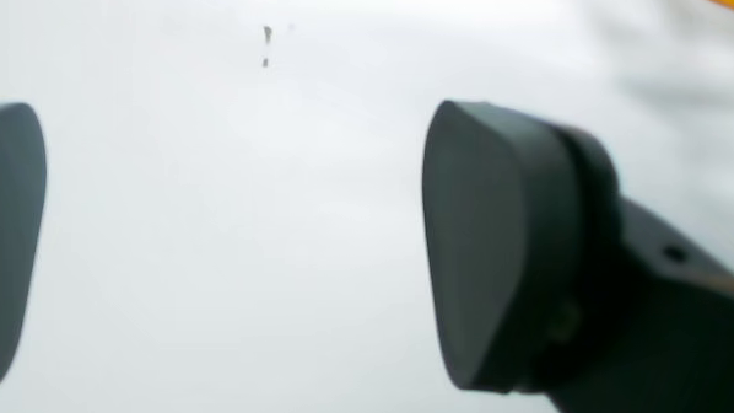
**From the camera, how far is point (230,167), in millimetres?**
Its depth is about 245 mm.

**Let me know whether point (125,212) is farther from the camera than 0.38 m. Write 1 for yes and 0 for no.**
0

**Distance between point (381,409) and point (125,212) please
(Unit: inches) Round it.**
They're about 4 in apart.

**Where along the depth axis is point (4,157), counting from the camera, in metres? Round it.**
Roughly 0.09 m from the viewpoint.

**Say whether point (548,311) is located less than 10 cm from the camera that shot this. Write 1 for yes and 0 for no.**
1

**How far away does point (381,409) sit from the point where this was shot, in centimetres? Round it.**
Somewhere near 22 cm.

